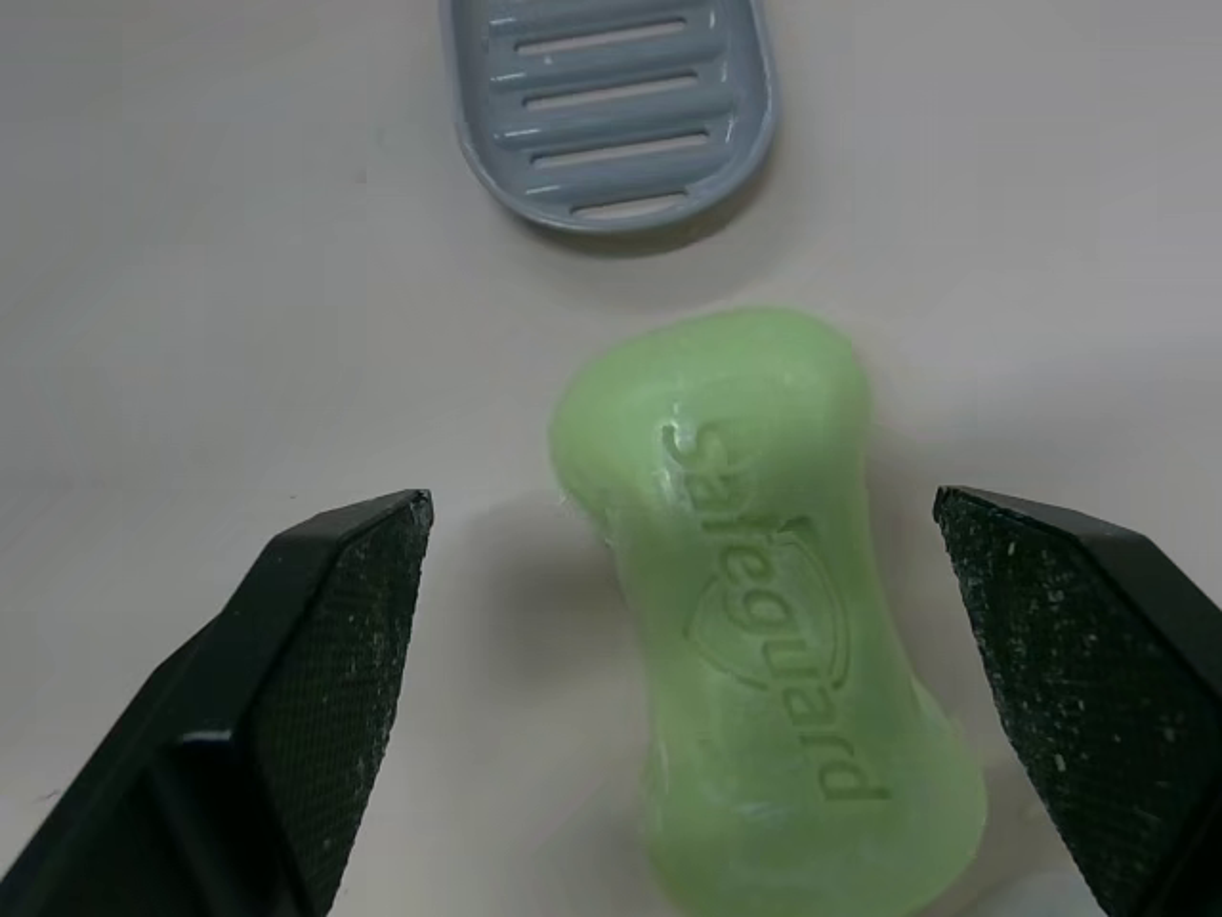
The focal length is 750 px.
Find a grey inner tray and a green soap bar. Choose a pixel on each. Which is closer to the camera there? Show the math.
Grey inner tray: pixel (613, 115), depth ≈ 13.1 cm
Green soap bar: pixel (816, 791), depth ≈ 9.1 cm
Compare the depths: 9.1 < 13.1
Closer: green soap bar
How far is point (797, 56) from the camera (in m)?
0.131
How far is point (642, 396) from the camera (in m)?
0.103
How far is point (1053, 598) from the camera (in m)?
0.075
